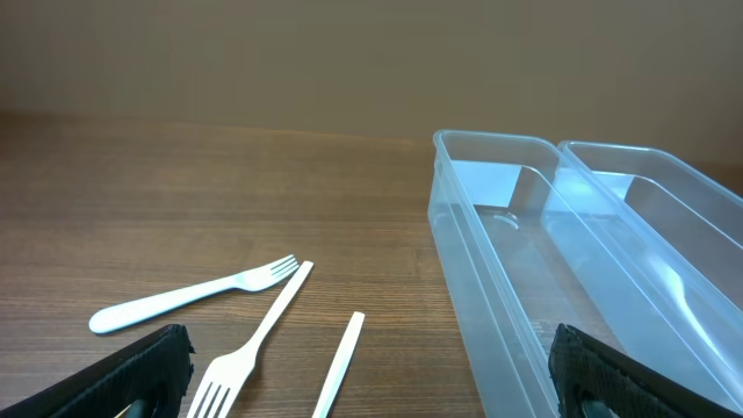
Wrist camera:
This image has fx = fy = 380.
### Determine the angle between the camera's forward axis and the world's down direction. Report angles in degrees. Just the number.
56

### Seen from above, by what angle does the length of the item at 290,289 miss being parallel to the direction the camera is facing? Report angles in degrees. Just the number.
13

